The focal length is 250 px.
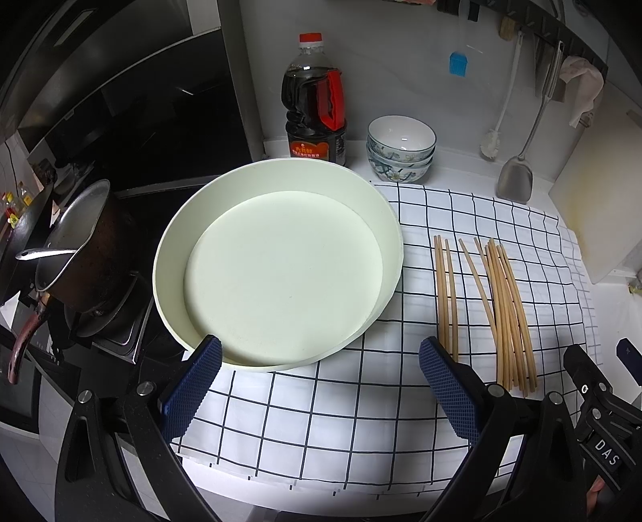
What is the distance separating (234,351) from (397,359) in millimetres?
182

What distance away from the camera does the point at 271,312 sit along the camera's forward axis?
0.271 m

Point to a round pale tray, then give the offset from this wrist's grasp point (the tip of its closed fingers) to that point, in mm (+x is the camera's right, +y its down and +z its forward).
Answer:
[385,225], offset (77, -86, 154)

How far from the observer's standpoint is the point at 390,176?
0.378m

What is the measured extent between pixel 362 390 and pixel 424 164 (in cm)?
34.7

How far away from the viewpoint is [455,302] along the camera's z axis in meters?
0.289

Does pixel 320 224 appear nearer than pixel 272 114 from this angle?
Yes

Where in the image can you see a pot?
[80,249]

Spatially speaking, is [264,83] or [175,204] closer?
[264,83]

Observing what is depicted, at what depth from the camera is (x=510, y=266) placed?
315mm

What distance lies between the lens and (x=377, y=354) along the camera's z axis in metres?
0.263

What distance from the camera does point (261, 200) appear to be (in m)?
0.365

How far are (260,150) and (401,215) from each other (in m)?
0.302

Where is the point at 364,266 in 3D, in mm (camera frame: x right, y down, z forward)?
(54, -2, 298)

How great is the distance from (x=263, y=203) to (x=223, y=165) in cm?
15.4

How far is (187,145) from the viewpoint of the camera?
37.8cm

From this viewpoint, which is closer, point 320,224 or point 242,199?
point 320,224

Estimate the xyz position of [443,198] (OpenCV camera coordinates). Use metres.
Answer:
(0.208, -0.119, 0.368)

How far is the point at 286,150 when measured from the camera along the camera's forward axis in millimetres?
461
